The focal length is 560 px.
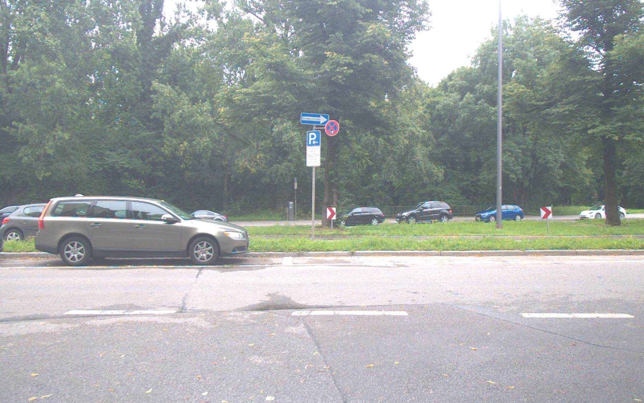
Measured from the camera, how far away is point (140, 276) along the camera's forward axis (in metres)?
11.4

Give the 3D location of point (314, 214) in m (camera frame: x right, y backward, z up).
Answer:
(-0.72, -52.34, -1.17)

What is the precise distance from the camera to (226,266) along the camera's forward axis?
43.1 feet

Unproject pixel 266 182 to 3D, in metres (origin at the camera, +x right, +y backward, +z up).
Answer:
(-4.85, -48.65, 1.60)

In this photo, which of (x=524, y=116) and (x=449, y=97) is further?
(x=449, y=97)

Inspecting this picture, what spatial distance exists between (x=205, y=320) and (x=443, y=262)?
315 inches

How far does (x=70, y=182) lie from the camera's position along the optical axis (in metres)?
44.9

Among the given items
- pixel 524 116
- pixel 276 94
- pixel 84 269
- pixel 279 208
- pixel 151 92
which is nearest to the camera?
pixel 84 269

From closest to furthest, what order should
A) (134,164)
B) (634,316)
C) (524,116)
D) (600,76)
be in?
(634,316), (600,76), (524,116), (134,164)

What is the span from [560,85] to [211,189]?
33.3m

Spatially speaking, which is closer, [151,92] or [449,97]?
[151,92]

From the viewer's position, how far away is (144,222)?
14.1m

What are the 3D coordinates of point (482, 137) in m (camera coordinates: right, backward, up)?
(18.26, -63.09, 6.89)

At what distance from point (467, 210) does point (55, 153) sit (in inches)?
1515

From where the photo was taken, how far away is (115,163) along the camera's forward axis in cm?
4754

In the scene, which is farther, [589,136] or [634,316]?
[589,136]

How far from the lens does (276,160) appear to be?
52925 mm

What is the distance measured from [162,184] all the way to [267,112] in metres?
27.6

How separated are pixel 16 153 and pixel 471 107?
39.0 metres

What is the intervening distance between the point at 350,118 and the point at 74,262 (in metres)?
15.3

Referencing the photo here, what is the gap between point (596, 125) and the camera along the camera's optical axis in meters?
28.1

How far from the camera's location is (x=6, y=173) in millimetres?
43332

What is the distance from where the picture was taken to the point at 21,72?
4065 centimetres
